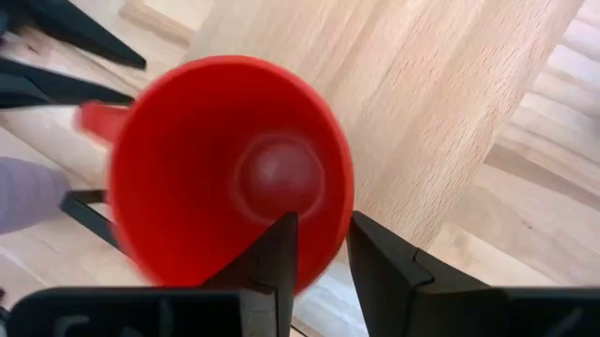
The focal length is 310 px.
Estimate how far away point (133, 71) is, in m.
0.373
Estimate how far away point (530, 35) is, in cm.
17.2
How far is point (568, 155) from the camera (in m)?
0.297
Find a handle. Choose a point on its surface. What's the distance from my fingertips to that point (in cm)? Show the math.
Where the fingertips would meet: at (327, 222), depth: about 10.9 cm
Handle: at (100, 120), depth: about 12.2 cm
Forward = object depth - fingertip depth = 12.2 - 10.9 = 1.3 cm
Right of the fingertips: about -9.0 cm
Down from the fingertips: about -3.9 cm
Straight-line distance = sqrt(forward^2 + right^2 + down^2) = sqrt(1.3^2 + (-9.0)^2 + (-3.9)^2) = 9.9 cm
